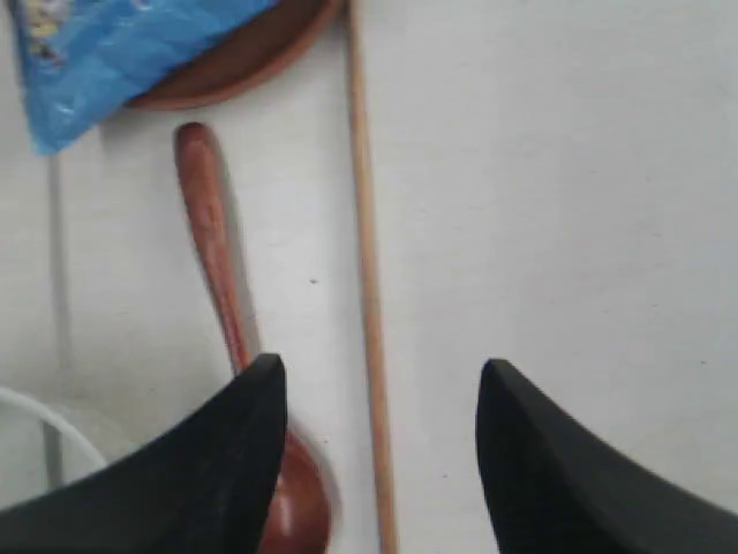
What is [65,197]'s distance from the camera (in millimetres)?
241

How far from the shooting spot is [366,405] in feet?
0.735

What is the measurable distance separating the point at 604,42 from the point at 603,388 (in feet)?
0.419

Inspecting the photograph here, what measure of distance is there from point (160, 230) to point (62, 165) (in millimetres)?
51

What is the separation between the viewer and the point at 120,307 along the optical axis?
238mm

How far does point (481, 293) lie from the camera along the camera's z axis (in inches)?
8.53

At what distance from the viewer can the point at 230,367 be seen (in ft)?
0.760

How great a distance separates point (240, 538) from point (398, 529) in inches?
6.08

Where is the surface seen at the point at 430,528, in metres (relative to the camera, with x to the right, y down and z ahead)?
(0.024, 0.106, 0.223)

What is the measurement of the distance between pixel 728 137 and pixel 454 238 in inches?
4.10

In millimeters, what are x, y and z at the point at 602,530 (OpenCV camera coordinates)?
(25, 29, 61)

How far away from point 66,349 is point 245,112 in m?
0.125

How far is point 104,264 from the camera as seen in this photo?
23.9 centimetres

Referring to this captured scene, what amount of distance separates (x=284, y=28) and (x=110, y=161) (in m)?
0.090

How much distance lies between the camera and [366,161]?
222 millimetres

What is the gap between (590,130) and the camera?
21.1 cm

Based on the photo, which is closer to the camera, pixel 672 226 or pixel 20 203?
pixel 672 226

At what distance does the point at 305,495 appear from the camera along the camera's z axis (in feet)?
0.717

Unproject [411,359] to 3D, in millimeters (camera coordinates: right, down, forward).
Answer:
(17, 41, 221)
